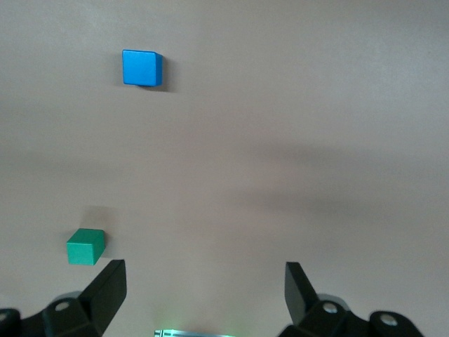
[request] After spinning the image half a turn, is the blue block at (x=142, y=66) on the left-hand side?
[reply] no
[request] Say someone nudges the blue block at (x=142, y=66) straight toward the middle of the picture. Would it slide left or right?
[reply] right
